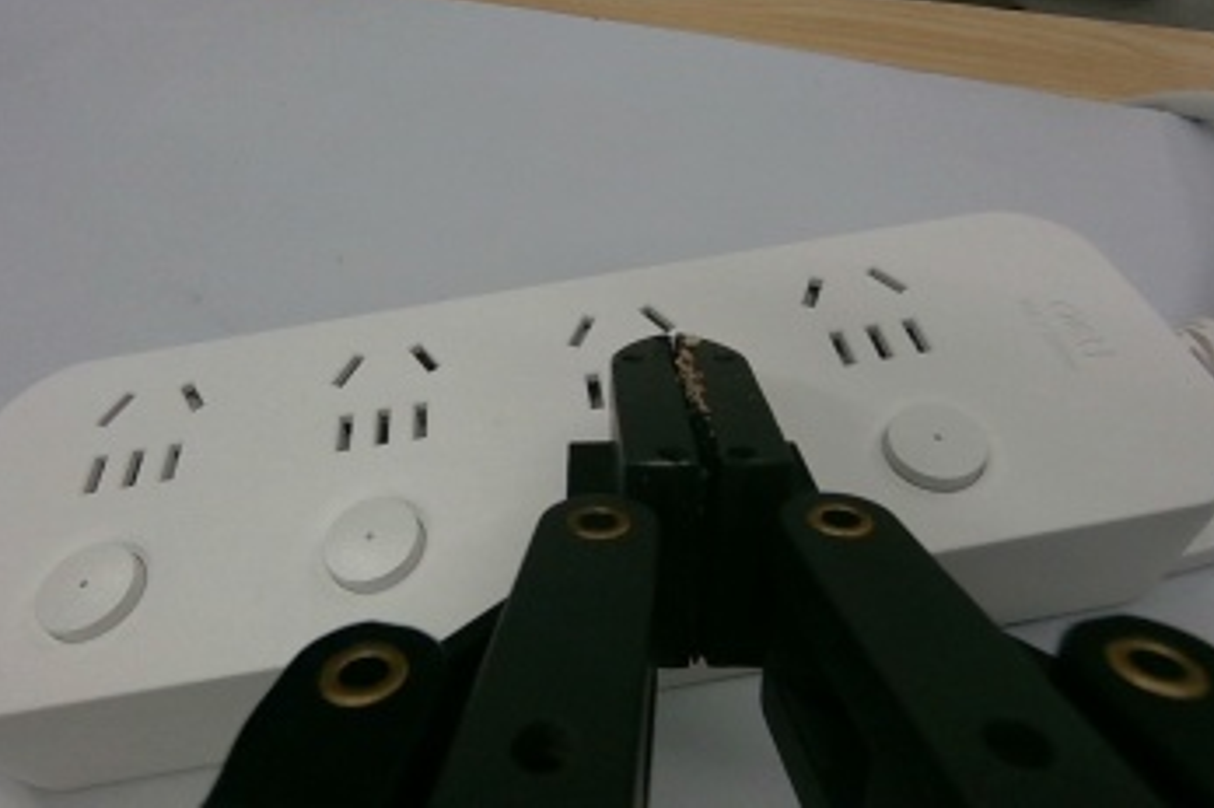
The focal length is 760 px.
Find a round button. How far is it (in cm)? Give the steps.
Pixel: (376, 543)
Opposite edges: (327, 569), (421, 522)
Size in the image = sqrt((421 - 327)**2 + (569 - 522)**2) = 105 px
Real size ~ 1.4 cm
Depth = focal length * real size / size in the image = 760 * 1.4 / 105 = 10.1 cm
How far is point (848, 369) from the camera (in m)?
0.125
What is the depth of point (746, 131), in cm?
23.4
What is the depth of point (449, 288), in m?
0.198
